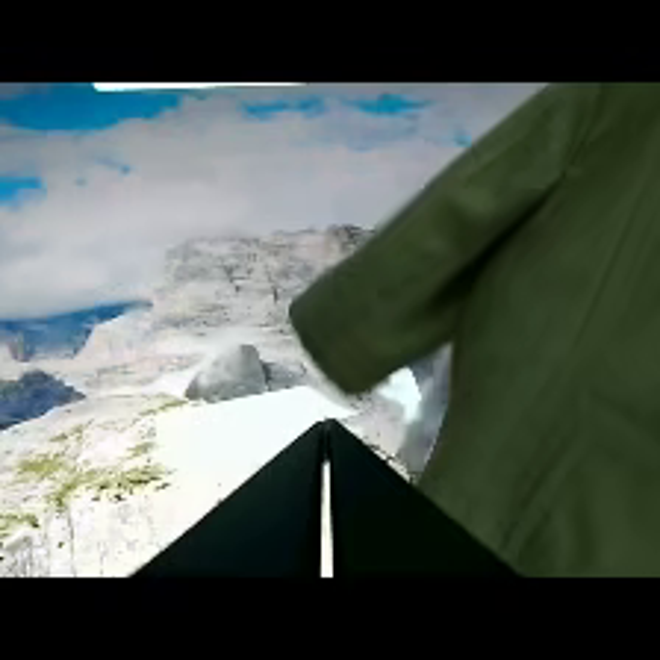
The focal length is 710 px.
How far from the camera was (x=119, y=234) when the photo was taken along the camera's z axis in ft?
2.168

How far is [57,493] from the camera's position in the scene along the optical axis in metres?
0.537

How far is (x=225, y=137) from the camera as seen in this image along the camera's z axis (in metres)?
0.747

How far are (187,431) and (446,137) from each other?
0.474m

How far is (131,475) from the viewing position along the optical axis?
1.817 feet

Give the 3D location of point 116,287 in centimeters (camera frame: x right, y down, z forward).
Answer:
(-17.1, -4.7, 63.4)

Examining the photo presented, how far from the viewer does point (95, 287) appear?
63.0 cm

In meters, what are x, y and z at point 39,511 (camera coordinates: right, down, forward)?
(-0.200, 0.128, 0.529)

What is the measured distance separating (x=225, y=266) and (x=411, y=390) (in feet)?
0.685

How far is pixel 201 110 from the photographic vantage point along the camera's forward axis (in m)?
0.758

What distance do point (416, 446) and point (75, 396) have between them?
29.5cm

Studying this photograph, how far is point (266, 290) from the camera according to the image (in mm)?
666

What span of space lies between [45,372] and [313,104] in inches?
16.90

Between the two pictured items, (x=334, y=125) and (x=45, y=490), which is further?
(x=334, y=125)

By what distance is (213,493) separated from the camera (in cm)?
56.0

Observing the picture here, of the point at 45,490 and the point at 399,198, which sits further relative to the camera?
the point at 399,198

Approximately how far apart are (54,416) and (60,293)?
117 millimetres

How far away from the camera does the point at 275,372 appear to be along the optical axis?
0.629 m

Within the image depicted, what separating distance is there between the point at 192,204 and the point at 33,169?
15.3 centimetres

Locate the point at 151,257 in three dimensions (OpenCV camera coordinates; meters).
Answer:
(-0.144, -0.076, 0.656)
